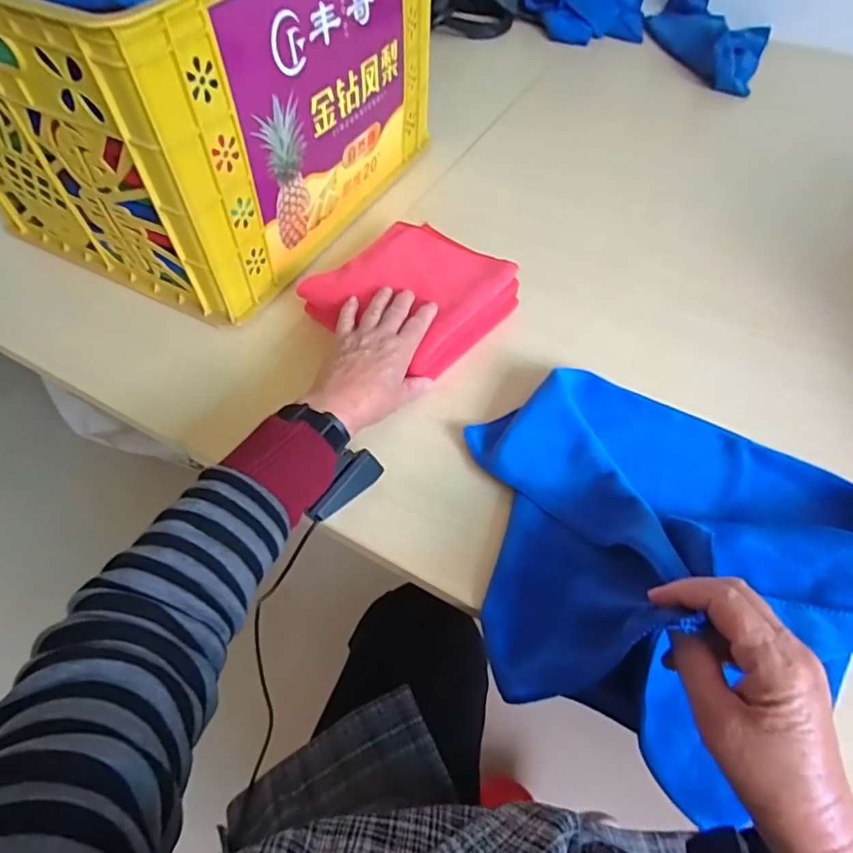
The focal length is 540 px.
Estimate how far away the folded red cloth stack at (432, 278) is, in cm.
58.2
